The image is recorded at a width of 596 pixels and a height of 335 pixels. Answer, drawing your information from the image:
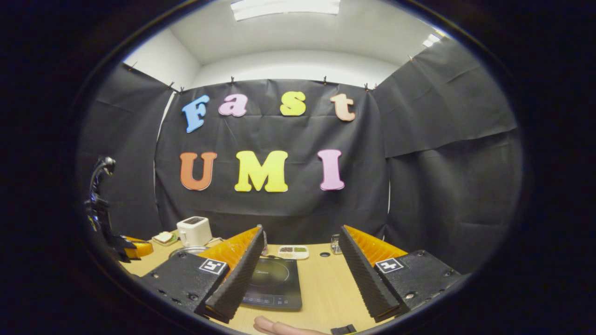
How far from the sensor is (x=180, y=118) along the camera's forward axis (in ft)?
2.79

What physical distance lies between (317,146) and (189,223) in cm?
101.0

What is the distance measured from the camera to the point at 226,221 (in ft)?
2.95

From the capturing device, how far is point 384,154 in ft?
3.30

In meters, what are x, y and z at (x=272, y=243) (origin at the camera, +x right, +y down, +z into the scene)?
(-0.193, 0.576, 0.923)

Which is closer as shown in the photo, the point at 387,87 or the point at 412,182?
the point at 412,182

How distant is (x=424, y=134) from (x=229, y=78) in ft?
5.51

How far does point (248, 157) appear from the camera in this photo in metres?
1.00

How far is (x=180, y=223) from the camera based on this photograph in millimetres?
571

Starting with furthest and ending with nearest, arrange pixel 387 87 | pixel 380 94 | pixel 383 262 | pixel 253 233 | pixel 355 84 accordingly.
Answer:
pixel 355 84 > pixel 380 94 > pixel 387 87 > pixel 253 233 > pixel 383 262

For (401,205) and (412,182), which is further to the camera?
(401,205)

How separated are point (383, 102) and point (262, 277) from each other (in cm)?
150.2

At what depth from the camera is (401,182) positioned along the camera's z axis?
2.710ft

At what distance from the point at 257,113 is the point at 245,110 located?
0.11 metres

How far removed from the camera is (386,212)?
93.2 centimetres

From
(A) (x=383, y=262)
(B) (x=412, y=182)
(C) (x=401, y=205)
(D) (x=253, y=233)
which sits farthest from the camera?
(C) (x=401, y=205)

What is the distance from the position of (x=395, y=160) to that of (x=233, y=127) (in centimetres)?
120.7

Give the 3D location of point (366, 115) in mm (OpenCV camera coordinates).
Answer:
(549, -525, 1069)

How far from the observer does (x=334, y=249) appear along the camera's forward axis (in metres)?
0.67

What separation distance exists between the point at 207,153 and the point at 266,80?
0.90m

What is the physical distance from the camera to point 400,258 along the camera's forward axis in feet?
0.20

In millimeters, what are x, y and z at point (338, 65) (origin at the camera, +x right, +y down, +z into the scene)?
(461, -1438, 1310)
